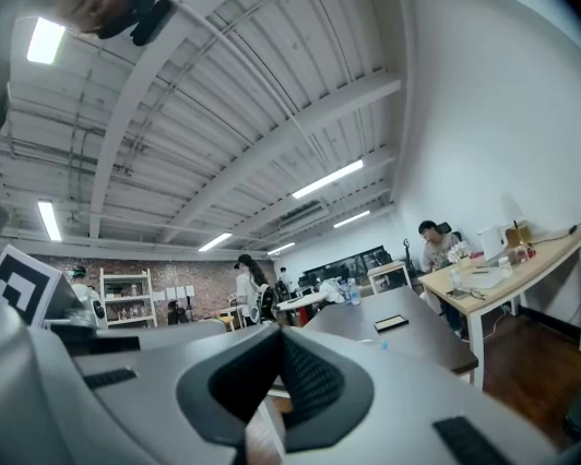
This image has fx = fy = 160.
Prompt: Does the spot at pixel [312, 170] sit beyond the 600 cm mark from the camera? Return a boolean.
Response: False

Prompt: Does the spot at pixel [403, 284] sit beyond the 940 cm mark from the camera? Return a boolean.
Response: False

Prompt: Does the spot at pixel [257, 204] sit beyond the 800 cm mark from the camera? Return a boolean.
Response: False

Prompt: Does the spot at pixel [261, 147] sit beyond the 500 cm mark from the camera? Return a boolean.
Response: False

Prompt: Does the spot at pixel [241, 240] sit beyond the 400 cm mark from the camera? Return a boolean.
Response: True

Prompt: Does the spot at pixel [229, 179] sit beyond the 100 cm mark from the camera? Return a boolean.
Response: True

